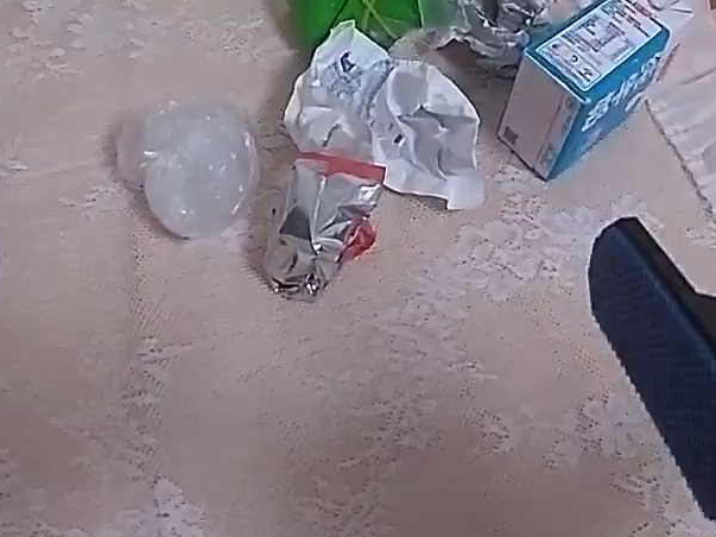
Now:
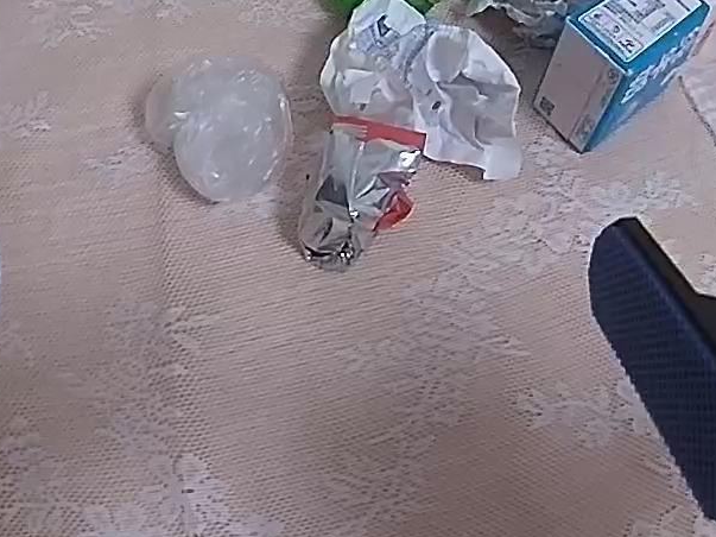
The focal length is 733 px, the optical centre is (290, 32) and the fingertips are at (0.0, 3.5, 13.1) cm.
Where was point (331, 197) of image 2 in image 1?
[295, 231]
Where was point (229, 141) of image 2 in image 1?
[197, 178]
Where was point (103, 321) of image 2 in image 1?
[78, 352]
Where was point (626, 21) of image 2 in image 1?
[584, 50]
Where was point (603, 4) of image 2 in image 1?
[562, 34]
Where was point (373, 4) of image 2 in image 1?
[336, 41]
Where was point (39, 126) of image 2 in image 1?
[15, 166]
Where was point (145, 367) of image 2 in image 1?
[120, 396]
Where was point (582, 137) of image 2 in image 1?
[546, 164]
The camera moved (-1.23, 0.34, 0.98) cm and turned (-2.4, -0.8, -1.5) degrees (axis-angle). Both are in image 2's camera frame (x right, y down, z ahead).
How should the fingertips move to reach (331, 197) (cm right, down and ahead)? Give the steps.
In image 1: (295, 231)
Lens distortion: small
Without the rotation = (295, 231) rotated by (2.4, 0.8, 1.5) degrees = (300, 199)
Disparity in x = 300 − 331 = -31 px
Pixels from centre = 300 − 290 = 10 px
Depth = (focal length × move right − pixels from centre × move ahead) ÷ disparity = (733 × (-1.23) − 10 × 0.98) ÷ (-31) = (-901.59 − 9.8) ÷ (-31) = -911.39 ÷ (-31) = 29.4 cm
Right of the camera = (x − centre x) × depth ÷ focal length = (331 − 290) × 29.4 ÷ 733 = 1.6 cm
Down from the camera = (y − centre y) × depth ÷ focal length = (197 − 32) × 29.4 ÷ 733 = 6.6 cm
From the fingertips = (right, down, depth) − fingertips = (1.6, 6.6, 29.4) − (0.0, 3.5, 13.1) = (1.6, 3.1, 16.3) cm
Between the fingers? no
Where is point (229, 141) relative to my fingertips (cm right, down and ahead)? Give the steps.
In image 1: (197, 178)
Lens distortion: small
Without the rotation = (197, 178) rotated by (2.4, 0.8, 1.5) degrees = (205, 144)
Disparity in x = 205 − 229 = -24 px
Pixels from centre = 205 − 290 = -85 px
Depth = (focal length × move right − pixels from centre × move ahead) ÷ disparity = (733 × (-1.23) − (-85) × 0.98) ÷ (-24) = (-901.59 − (-83.3)) ÷ (-24) = -818.29 ÷ (-24) = 34.1 cm
Right of the camera = (x − centre x) × depth ÷ focal length = (229 − 290) × 34.1 ÷ 733 = -2.8 cm
Down from the camera = (y − centre y) × depth ÷ focal length = (141 − 32) × 34.1 ÷ 733 = 5.1 cm
From the fingertips = (right, down, depth) − fingertips = (-2.8, 5.1, 34.1) − (0.0, 3.5, 13.1) = (-2.8, 1.6, 21.0) cm
Between the fingers? no
